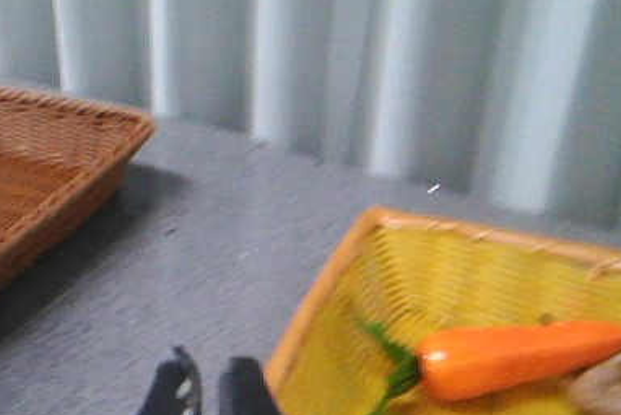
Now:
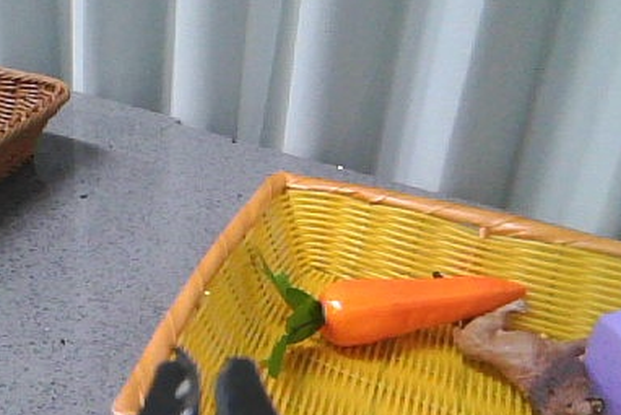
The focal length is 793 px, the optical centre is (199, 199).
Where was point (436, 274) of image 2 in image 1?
[544, 316]
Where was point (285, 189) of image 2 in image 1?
[379, 227]
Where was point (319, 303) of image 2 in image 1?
[418, 358]
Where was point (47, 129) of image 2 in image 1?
[132, 160]
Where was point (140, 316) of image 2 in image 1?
hidden
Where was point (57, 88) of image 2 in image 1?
[142, 121]
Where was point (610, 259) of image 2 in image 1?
out of view
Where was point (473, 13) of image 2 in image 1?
[577, 23]
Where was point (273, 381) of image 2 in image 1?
out of view
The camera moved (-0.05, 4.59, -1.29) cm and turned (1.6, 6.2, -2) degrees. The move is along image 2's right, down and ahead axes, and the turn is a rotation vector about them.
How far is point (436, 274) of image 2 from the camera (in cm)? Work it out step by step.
Same point in image 1: (544, 316)
Lens distortion: small
Corrected for the turn = (544, 316) rotated by (-1.6, -6.2, 2) degrees = (443, 344)
Disparity in y = 344 - 274 = 70 px
Pixels from centre = 344 - 199 = 145 px
Depth = (focal length * move down - pixels from centre * move ahead) / disparity = (793 * 4.59 - 145 * (-1.29)) / 70 = (3639.87 - (-187.05)) / 70 = 3826.92 / 70 = 54.7 cm
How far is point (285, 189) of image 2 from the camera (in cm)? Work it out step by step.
Same point in image 1: (379, 227)
Lens distortion: small
Corrected for the turn = (379, 227) rotated by (-1.6, -6.2, 2) degrees = (289, 253)
Disparity in y = 253 - 189 = 64 px
Pixels from centre = 253 - 199 = 54 px
Depth = (focal length * move down - pixels from centre * move ahead) / disparity = (793 * 4.59 - 54 * (-1.29)) / 64 = (3639.87 - (-69.66)) / 64 = 3709.53 / 64 = 58.0 cm
